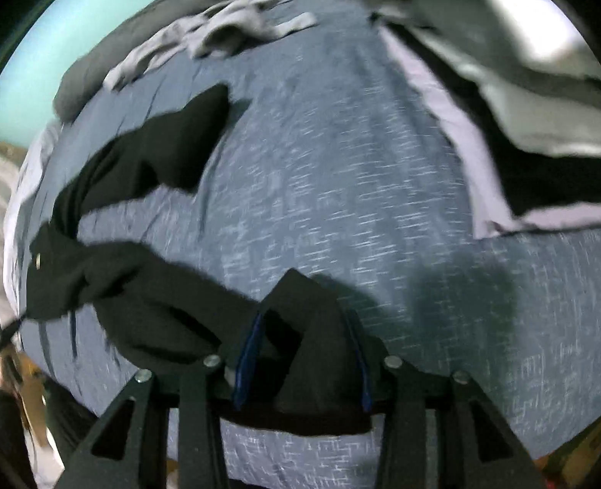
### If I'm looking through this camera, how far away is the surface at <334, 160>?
18.8 centimetres.

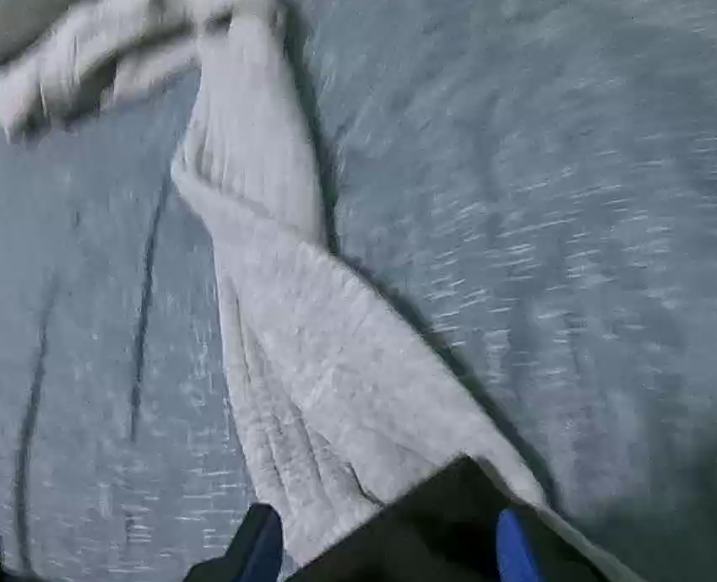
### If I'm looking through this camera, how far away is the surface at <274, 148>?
28.6 centimetres.

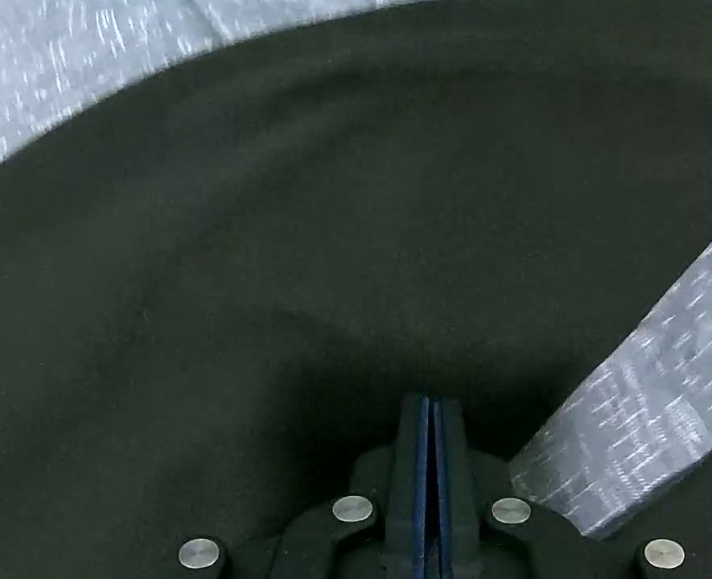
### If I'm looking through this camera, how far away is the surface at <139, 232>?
15.3 centimetres.

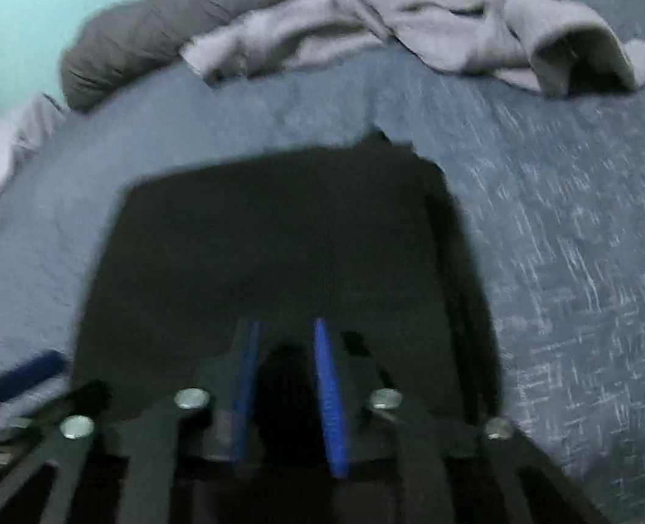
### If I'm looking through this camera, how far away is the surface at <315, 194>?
17.1 centimetres.

